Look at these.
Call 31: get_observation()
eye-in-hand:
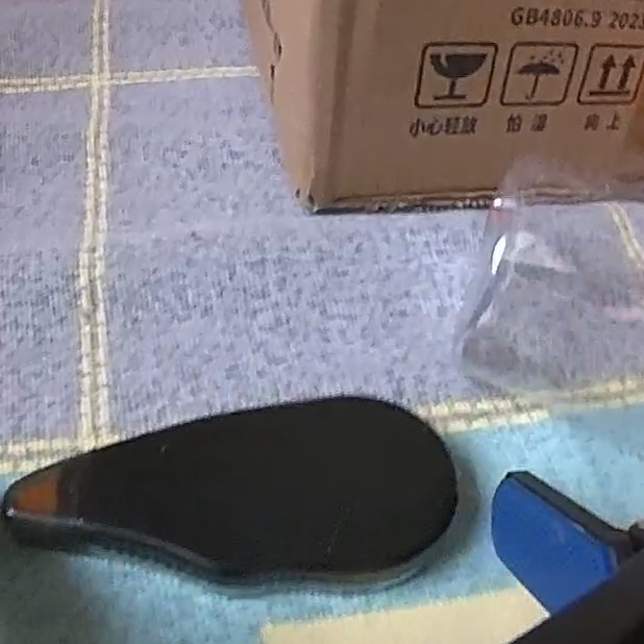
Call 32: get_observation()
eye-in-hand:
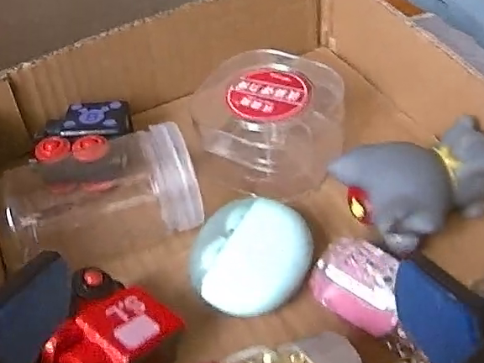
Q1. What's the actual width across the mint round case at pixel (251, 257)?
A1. 53 millimeters

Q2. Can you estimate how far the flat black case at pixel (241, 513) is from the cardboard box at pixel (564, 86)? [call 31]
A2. 139 millimeters

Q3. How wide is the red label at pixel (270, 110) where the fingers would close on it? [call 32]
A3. 46 millimeters

